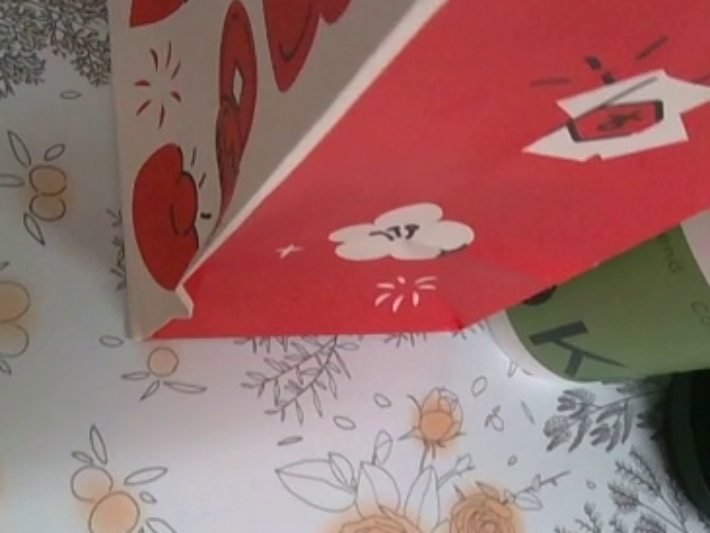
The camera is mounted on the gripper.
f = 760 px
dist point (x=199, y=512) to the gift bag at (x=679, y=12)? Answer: 16.4cm
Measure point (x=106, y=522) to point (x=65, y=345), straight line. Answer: 4.7cm
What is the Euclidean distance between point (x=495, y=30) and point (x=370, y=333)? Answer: 15.4cm
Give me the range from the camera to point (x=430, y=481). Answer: 23.6cm
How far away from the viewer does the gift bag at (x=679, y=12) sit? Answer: 9.6cm
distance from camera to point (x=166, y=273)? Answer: 18.2cm
